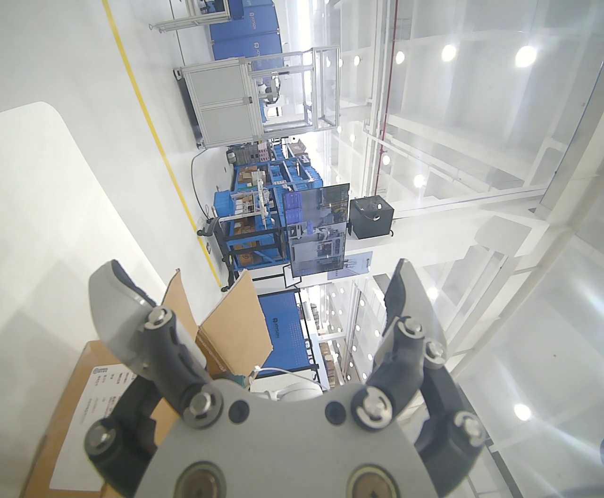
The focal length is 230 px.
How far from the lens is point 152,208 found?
1.711 meters

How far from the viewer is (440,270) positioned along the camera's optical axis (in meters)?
6.250

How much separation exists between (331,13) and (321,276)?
7556 millimetres

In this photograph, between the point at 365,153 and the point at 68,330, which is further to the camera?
the point at 365,153

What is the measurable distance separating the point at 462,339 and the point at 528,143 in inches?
209.84

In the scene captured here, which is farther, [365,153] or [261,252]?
[365,153]

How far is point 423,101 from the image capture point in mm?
6078

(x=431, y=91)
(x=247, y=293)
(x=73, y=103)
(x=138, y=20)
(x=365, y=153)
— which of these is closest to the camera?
(x=247, y=293)

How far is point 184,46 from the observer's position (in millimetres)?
3077

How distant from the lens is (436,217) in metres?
4.154

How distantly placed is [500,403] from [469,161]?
6.866m

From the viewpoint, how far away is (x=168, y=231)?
191.5 centimetres

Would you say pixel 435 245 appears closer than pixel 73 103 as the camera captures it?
No

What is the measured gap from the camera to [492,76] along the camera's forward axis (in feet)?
13.605

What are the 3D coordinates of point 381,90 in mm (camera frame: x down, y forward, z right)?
(-5384, 7209, 3090)

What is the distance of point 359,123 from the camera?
787.8 centimetres

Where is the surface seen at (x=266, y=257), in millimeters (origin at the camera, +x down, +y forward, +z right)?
(71, 3566, -348)

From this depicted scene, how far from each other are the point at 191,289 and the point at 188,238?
0.520m

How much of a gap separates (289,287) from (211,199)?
185.8cm

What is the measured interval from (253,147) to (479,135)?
537.7 cm

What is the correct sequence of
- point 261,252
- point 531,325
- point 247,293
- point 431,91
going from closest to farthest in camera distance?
point 247,293
point 261,252
point 531,325
point 431,91

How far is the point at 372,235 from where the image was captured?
3974 mm

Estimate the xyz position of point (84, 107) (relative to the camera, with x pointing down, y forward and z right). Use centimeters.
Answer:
(-78.8, 112.7, -110.4)
